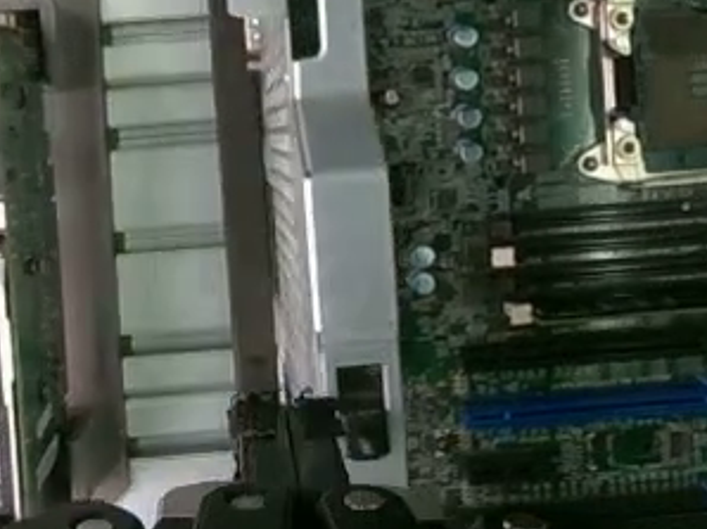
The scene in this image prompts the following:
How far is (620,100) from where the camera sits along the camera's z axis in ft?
1.138

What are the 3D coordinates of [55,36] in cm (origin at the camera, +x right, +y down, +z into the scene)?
(-9.9, -7.6, 29.7)

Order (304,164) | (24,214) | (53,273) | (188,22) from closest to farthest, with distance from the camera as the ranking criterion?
(304,164)
(24,214)
(53,273)
(188,22)

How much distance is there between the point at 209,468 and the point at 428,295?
0.107 meters

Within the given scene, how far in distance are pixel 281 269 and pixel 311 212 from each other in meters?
0.108

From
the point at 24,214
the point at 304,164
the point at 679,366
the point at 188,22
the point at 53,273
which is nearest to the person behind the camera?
the point at 304,164

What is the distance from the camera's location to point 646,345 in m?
0.362

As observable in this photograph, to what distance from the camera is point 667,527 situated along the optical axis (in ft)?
1.231

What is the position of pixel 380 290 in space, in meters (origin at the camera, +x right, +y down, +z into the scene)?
(0.005, 0.005, 0.194)

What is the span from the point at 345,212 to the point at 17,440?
144mm

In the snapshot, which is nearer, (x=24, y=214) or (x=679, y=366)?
(x=24, y=214)

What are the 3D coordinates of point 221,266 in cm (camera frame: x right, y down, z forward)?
(-5.0, 0.1, 35.4)

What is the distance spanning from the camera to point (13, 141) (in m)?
0.266

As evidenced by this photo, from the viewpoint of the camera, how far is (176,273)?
1.156ft

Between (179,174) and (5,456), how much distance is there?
0.122 metres

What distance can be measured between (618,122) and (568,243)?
0.047m

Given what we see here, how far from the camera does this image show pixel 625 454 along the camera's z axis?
0.369 m

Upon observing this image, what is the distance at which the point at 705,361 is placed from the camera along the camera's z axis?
1.203 feet

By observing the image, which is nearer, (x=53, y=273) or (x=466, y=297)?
(x=53, y=273)

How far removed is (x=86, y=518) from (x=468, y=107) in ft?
0.844

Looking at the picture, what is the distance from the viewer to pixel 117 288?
351mm

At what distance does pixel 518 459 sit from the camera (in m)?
0.363
